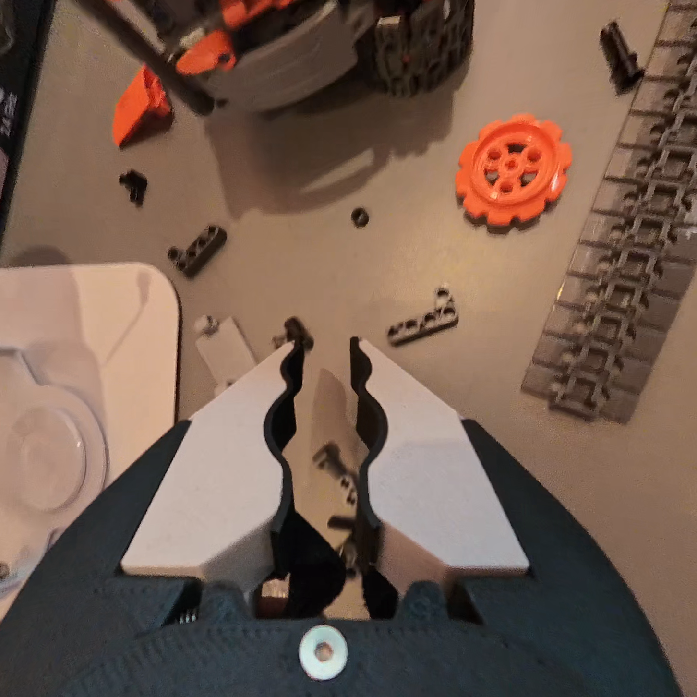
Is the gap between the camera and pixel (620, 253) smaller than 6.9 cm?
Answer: No
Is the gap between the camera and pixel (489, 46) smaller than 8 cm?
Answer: No
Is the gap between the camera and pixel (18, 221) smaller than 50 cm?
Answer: Yes
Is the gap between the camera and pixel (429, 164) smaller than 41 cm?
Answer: Yes
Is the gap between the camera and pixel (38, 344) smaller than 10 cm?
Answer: No
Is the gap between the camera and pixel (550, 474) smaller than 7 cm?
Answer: No
